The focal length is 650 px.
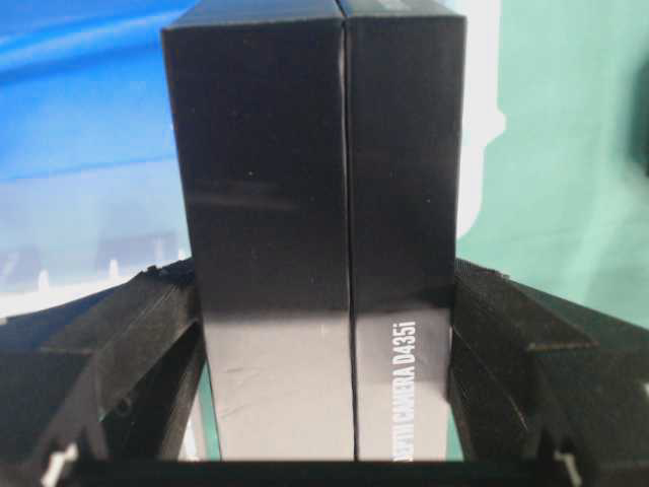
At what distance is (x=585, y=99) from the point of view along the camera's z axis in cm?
49.0

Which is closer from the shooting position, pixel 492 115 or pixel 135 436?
pixel 135 436

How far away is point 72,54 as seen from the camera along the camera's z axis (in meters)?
0.37

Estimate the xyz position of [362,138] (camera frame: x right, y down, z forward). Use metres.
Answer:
(0.008, -0.018, 0.115)

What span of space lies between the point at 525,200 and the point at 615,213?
0.09 metres

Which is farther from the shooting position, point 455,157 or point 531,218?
point 531,218

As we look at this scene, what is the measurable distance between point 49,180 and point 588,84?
0.39 meters

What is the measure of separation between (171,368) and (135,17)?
0.28m

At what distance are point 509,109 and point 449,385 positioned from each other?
1.248 ft

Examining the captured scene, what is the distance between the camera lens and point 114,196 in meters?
0.42

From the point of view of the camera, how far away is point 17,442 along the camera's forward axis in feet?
0.29

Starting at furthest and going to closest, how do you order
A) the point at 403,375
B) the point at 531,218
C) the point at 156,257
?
the point at 531,218, the point at 156,257, the point at 403,375

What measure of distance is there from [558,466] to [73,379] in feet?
0.22

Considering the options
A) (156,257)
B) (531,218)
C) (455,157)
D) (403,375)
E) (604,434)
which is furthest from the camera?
(531,218)

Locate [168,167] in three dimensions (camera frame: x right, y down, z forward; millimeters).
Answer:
(-95, -46, 418)

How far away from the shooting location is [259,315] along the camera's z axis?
5.12 inches

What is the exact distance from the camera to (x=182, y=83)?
0.351 ft

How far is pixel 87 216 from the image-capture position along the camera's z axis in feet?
1.40

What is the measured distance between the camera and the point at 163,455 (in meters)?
0.13

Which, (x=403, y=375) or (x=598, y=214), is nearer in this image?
(x=403, y=375)

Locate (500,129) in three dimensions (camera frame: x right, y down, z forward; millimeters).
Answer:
(139, -82, 485)

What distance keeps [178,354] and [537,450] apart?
77 millimetres

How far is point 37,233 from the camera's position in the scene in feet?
1.39
